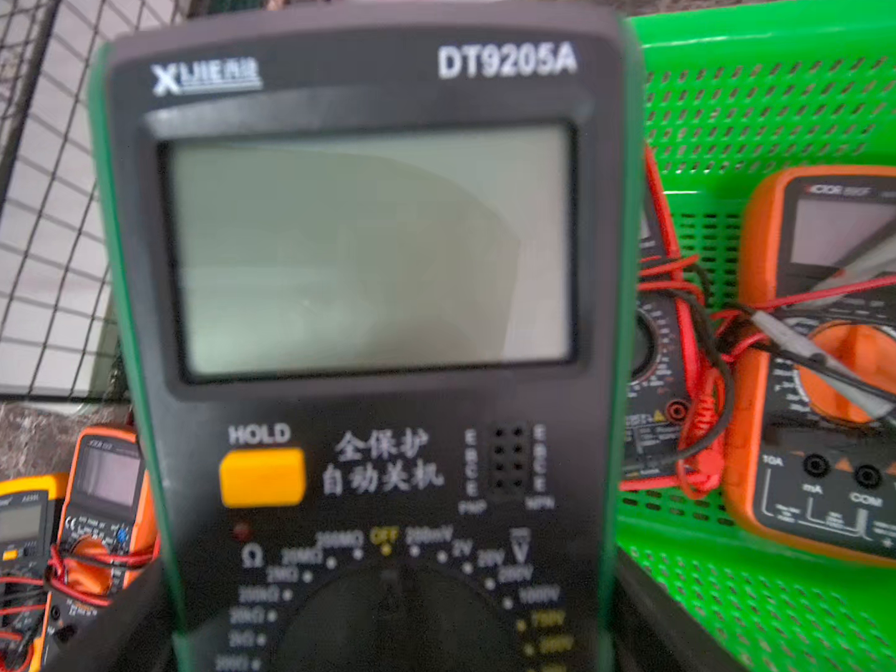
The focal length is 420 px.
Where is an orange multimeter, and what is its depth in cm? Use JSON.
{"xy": [818, 488], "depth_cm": 19.4}
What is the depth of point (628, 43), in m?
0.062
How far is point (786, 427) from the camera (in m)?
0.196
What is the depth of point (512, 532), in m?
0.069
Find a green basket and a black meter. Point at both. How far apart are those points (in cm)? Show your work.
Green basket: pixel (856, 79), depth ~ 18.6 cm
Black meter: pixel (369, 176), depth ~ 6.4 cm
Difference in the image plane ~ 22.4 cm
Depth difference = 18.6 - 6.4 = 12.2 cm
Distance = sqrt(difference in the image plane**2 + depth difference**2) = sqrt(22.4**2 + 12.2**2) = 25.5 cm
